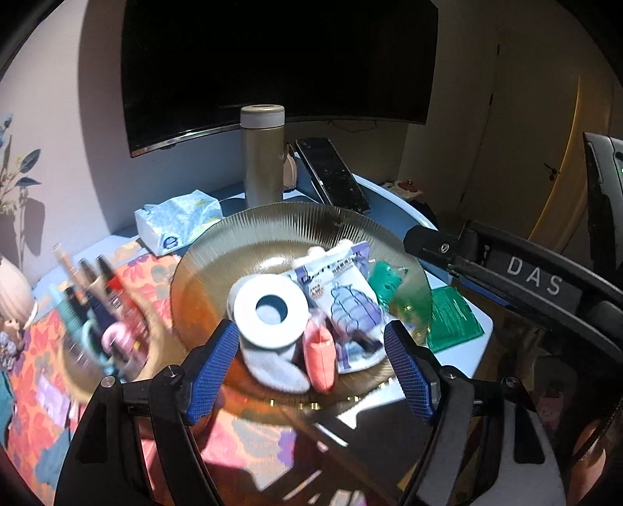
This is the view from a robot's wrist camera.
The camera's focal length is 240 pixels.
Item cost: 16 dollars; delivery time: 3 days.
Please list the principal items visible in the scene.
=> Bowl, bottle, screen, tissue pack, pen holder, phone, gripper.
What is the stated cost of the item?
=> The stated cost is 16 dollars.
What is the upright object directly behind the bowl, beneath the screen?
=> It is a metallic bottle with a lid.
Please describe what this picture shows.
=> A gripper with blue ridged pads is positioned around a glass bowl of assorted small items on a table, with a dark screen on the wall behind it.
quick q: the blue table at (479, 348) under 200 mm from the cam? Answer yes or no.
=> no
